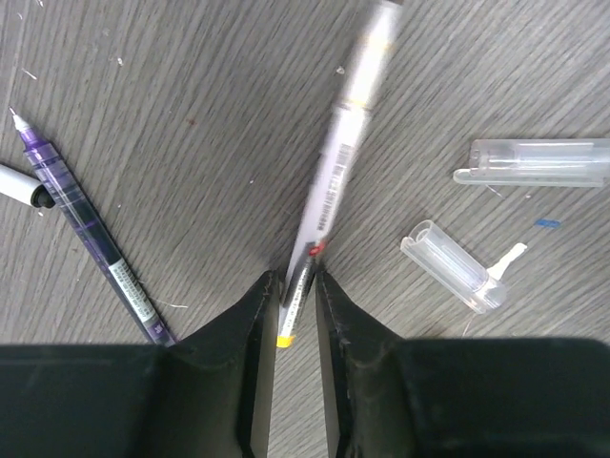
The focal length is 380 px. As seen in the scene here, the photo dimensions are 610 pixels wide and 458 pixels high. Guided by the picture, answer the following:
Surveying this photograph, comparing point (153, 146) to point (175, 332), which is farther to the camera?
point (175, 332)

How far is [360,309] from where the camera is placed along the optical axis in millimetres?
101

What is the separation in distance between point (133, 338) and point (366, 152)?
0.14m

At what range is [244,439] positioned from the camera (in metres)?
0.07

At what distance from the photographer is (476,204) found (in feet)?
0.41

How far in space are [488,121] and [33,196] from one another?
0.532 feet

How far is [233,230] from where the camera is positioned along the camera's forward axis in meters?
0.14

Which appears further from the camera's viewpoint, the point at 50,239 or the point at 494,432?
the point at 50,239

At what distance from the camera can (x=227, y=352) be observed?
2.82 inches

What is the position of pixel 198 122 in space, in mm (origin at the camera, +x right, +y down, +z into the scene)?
(-34, -37, 126)

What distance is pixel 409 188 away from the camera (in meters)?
0.13

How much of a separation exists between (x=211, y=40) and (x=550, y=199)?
0.12 metres

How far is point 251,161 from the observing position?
13.0cm

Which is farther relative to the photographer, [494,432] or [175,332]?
[175,332]

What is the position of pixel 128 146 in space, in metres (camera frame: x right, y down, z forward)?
(-0.062, -0.031, 0.134)

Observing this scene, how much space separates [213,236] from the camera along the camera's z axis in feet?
0.48

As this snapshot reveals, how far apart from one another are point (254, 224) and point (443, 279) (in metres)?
0.07
